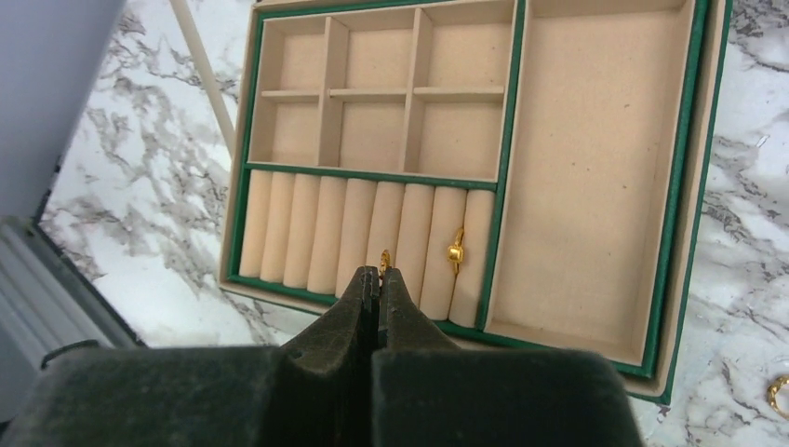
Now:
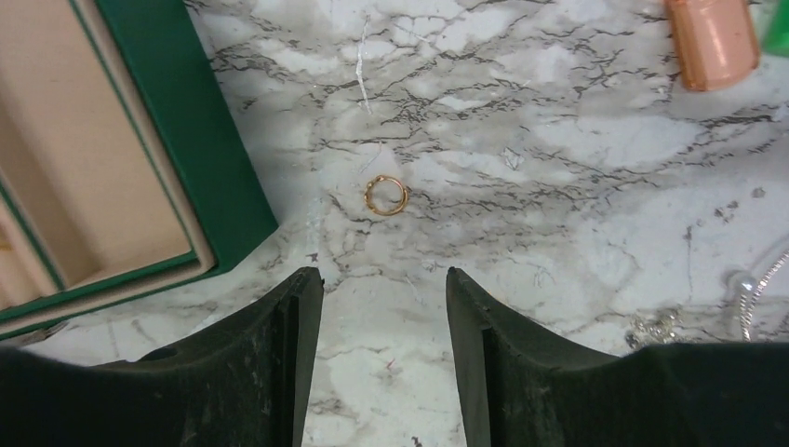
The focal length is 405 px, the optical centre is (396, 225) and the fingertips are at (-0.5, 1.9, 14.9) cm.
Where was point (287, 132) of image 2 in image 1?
[711, 284]
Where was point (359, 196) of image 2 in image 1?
[760, 382]
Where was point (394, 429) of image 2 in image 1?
out of view
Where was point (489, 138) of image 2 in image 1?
out of view
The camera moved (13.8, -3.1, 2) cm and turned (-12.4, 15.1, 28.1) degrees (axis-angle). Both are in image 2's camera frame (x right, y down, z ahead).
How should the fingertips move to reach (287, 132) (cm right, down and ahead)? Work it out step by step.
Match in image 1: (711, 284)
Lens distortion: small
Without the rotation = (711, 284) rotated by (12.4, -15.1, -28.1) degrees = (547, 84)
Parallax in x = 547 - 287 = 260 px
Pixels from centre = 547 - 396 = 151 px
Depth = (focal length · move right - pixels from centre · move ahead) / parallax = (405 · 13.8 - 151 · 2) / 260 = (5589 - 302) / 260 = 5287 / 260 = 20.3 cm
Right of the camera = (x - centre x) · depth / focal length = (287 - 396) · 20.3 / 405 = -5.5 cm
Down from the camera = (y - centre y) · depth / focal length = (132 - 225) · 20.3 / 405 = -4.7 cm
From the fingertips = (right, down, depth) - fingertips = (-5.5, -4.7, 20.3) - (-0.5, 1.9, 14.9) = (-5.0, -6.6, 5.4) cm
Would the fingertips close on that exact spot? no
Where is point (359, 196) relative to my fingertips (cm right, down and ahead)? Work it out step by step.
Match in image 1: (760, 382)
Lens distortion: small
Without the rotation = (760, 382) rotated by (12.4, -15.1, -28.1) degrees = (605, 143)
Parallax in x = 605 - 359 = 246 px
Pixels from centre = 605 - 396 = 209 px
Depth = (focal length · move right - pixels from centre · move ahead) / parallax = (405 · 13.8 - 209 · 2) / 246 = (5589 - 418) / 246 = 5171 / 246 = 21.0 cm
Right of the camera = (x - centre x) · depth / focal length = (359 - 396) · 21.0 / 405 = -1.9 cm
Down from the camera = (y - centre y) · depth / focal length = (196 - 225) · 21.0 / 405 = -1.5 cm
From the fingertips = (right, down, depth) - fingertips = (-1.9, -1.5, 21.0) - (-0.5, 1.9, 14.9) = (-1.4, -3.4, 6.1) cm
Would the fingertips close on that exact spot? no
